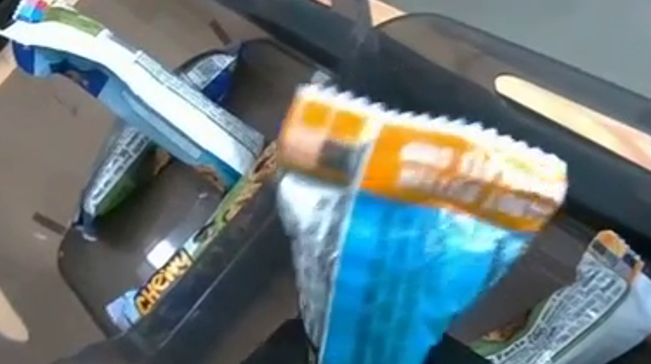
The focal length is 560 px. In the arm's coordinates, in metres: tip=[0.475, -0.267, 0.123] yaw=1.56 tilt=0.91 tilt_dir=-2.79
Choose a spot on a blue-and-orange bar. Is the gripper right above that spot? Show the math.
Blue-and-orange bar: at (386, 304)
Going straight down, the gripper lands at: (353, 340)
Offset right in the image ~ 0.014 m
Offset up in the image ~ -0.003 m
Image right, in the arm's axes = (cos(yaw), sin(yaw)) = (cos(1.56), sin(1.56)) = (0.011, 1.000)
Image up, in the arm's axes = (-sin(yaw), cos(yaw)) = (-1.000, 0.011)
Move = offset right * image right + offset up * image up = 0.014 * (0.011, 1.000) + (-0.003) * (-1.000, 0.011) = (0.003, 0.014) m
Target = tip + move = (0.475, -0.267) + (0.003, 0.014) = (0.478, -0.253) m
Distance to move = sqrt(0.003**2 + 0.014**2) = 0.014 m
Lined up (within 0.02 m)? 0.014 < 0.02, so yes
